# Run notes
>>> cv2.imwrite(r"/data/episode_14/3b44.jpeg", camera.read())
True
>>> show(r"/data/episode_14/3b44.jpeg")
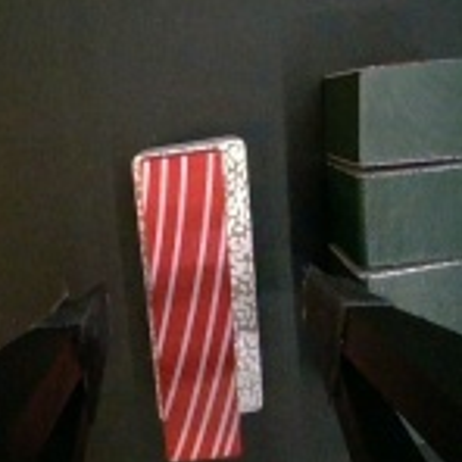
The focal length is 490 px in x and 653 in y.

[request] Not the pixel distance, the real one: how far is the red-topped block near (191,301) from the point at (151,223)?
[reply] ~2.2 centimetres
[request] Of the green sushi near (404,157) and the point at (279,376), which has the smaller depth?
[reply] the green sushi near (404,157)
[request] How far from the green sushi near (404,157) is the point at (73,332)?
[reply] ~9.8 centimetres
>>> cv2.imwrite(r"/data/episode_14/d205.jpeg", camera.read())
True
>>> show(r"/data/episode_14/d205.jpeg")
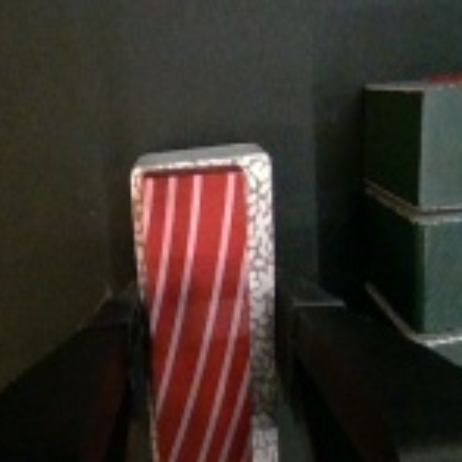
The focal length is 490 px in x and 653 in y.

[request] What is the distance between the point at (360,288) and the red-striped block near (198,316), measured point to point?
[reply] ~5.8 centimetres
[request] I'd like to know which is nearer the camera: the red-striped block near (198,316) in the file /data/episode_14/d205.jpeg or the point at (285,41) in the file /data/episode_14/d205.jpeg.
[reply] the red-striped block near (198,316) in the file /data/episode_14/d205.jpeg
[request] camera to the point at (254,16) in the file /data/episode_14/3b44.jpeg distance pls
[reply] ~17.0 centimetres
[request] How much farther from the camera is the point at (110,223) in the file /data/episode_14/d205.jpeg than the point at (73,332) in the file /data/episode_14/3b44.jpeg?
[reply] 3.5 centimetres
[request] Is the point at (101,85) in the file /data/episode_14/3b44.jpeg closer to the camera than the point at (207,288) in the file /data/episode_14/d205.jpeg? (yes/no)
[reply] no
